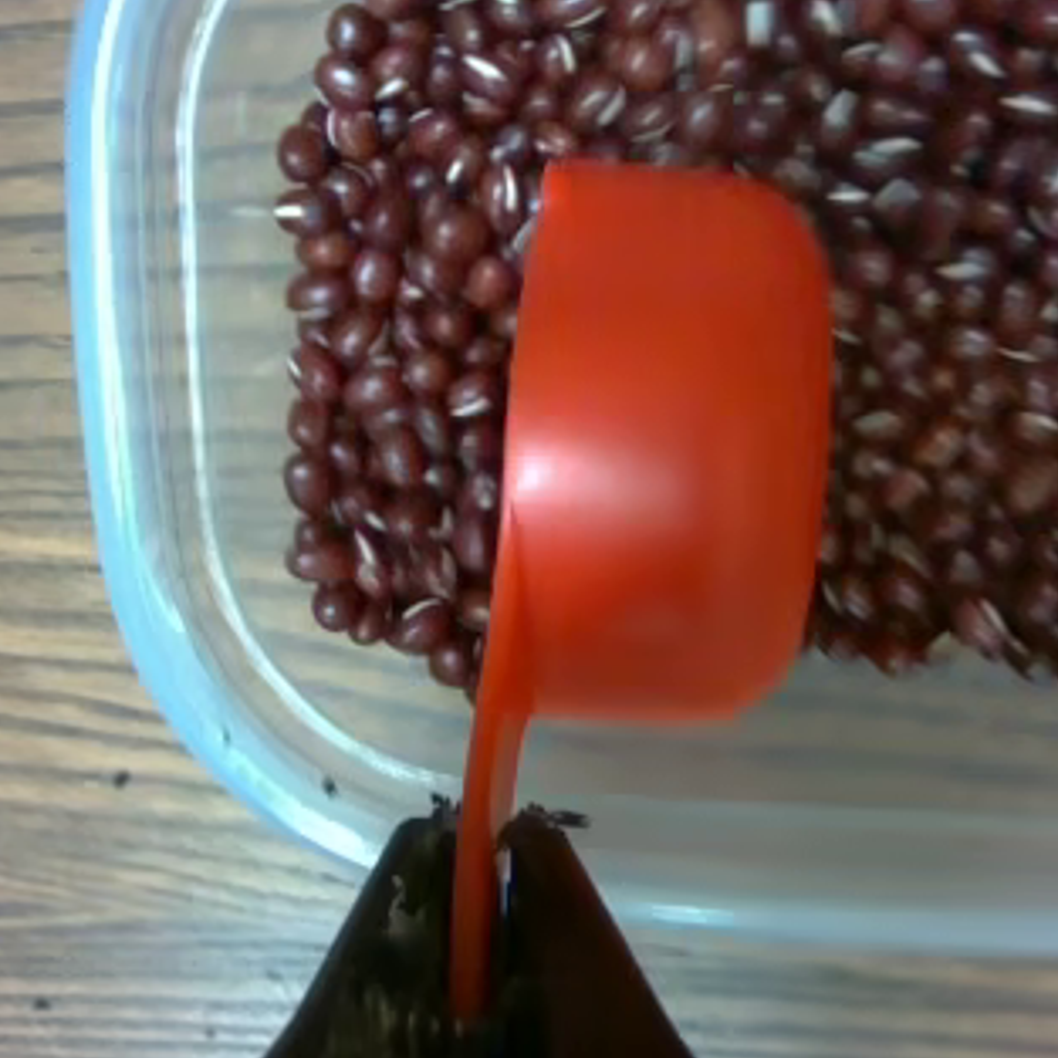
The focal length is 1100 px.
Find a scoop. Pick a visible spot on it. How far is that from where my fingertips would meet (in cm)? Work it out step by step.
Where the fingertips would meet: pixel (506, 881), depth ≈ 9.5 cm
Scoop: pixel (670, 370), depth ≈ 9.9 cm
Ahead = object depth − fingertip depth = 9.9 − 9.5 = 0.4 cm
Right of the fingertips ≈ 1.5 cm
Down from the fingertips ≈ -4.5 cm
Distance = √(ahead² + right² + down²) = √(0.4² + 1.5² + (-4.5)²) = 4.8 cm
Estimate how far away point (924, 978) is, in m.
0.186
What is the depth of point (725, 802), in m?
0.184
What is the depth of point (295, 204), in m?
0.140
